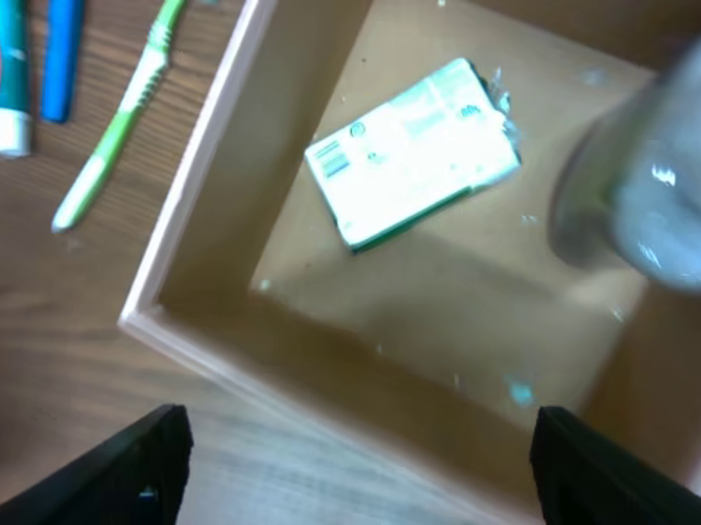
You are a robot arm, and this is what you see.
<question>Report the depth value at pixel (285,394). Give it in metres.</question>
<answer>0.152 m</answer>
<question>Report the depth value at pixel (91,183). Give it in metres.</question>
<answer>0.273 m</answer>
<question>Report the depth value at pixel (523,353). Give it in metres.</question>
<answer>0.235 m</answer>
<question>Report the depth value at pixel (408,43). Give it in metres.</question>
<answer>0.241 m</answer>
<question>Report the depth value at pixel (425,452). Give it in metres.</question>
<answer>0.154 m</answer>
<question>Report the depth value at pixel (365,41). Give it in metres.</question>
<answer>0.245 m</answer>
